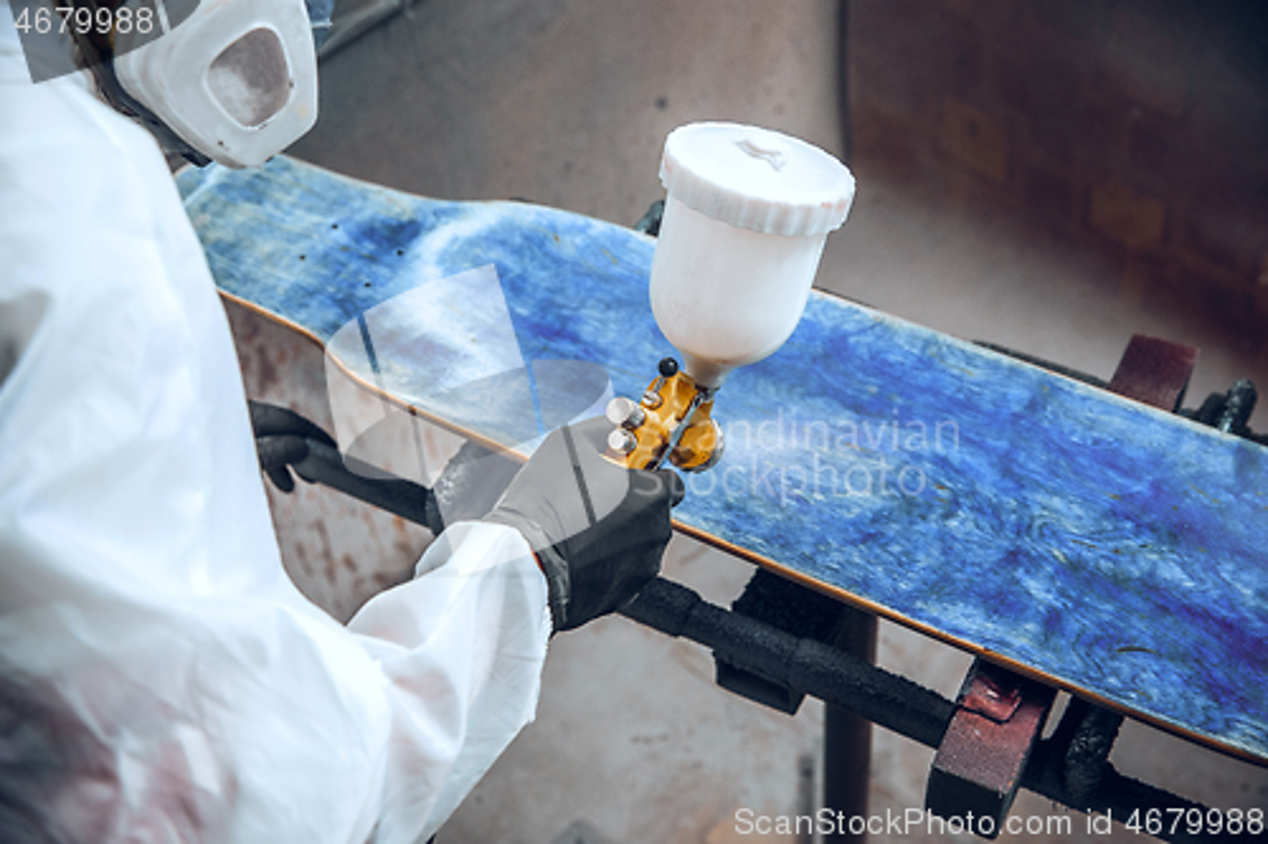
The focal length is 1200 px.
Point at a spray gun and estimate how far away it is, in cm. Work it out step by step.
Position in the image: (726, 277)
Edges: (655, 467), (779, 135)
Span in pixels = √((779 − 655)² + (467 − 135)²) = 354 px
Real span ≈ 20.2 cm
Distance = focal length × real span ÷ span in pixels = 1200 × 20.2 ÷ 354 = 68.5 cm
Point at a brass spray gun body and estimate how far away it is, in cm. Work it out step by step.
Position in the image: (668, 424)
Edges: (609, 437), (711, 416)
Span in pixels = √((711 − 609)² + (437 − 416)²) = 104 px
Real span ≈ 6.5 cm
Distance = focal length × real span ÷ span in pixels = 1200 × 6.5 ÷ 104 = 75.0 cm
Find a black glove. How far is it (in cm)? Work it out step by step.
Position in the image: (589, 520)
Edges: (569, 427), (609, 612)
Span in pixels = √((609 − 569)² + (612 − 427)²) = 189 px
Real span ≈ 11.4 cm
Distance = focal length × real span ÷ span in pixels = 1200 × 11.4 ÷ 189 = 72.4 cm
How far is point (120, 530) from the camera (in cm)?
50.8
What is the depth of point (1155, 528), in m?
0.89
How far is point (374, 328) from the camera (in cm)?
103.8
